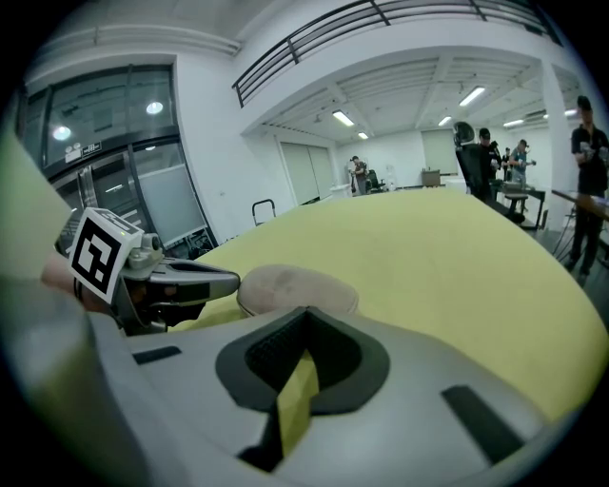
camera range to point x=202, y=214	243.4 centimetres.
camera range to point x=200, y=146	196.7 centimetres.
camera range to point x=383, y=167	536.3 centimetres.
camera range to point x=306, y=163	480.0 centimetres.
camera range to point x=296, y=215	77.9 centimetres.
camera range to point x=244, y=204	282.6 centimetres.
